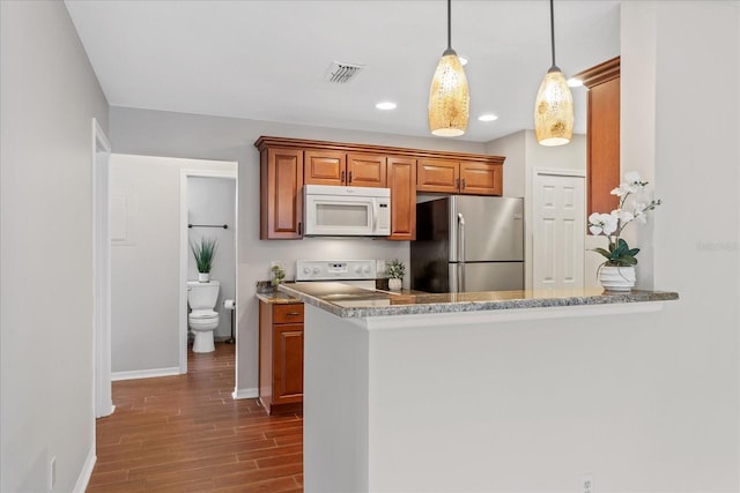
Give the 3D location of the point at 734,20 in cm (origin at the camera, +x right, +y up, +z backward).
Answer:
(172, 107, -239)

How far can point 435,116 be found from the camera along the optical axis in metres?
1.69

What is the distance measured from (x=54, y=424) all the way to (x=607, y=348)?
2.33 meters

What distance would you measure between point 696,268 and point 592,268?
106 inches

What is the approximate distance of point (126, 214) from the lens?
16.6ft

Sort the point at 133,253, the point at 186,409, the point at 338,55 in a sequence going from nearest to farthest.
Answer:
the point at 338,55 < the point at 186,409 < the point at 133,253

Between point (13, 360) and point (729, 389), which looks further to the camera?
point (729, 389)

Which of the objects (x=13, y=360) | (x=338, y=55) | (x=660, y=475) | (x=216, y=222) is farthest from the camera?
(x=216, y=222)

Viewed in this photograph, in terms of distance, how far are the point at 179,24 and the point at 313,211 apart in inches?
75.9

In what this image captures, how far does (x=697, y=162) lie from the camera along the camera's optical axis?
7.52 feet

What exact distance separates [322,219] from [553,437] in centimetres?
273

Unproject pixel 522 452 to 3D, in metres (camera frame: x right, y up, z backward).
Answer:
(0.57, -0.77, -1.90)

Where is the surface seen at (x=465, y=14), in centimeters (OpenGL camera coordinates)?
(46, 112, -243)

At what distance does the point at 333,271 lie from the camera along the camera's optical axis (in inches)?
182

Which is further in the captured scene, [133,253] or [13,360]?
[133,253]

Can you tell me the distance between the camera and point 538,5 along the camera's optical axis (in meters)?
2.35

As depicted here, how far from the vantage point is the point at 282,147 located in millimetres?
4203

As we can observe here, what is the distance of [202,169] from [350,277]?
2070 mm

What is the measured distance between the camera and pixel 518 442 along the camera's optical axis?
1.89 m

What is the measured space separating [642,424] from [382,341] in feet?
4.14

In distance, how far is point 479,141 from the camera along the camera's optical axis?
522 cm

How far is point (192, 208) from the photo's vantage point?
6645mm
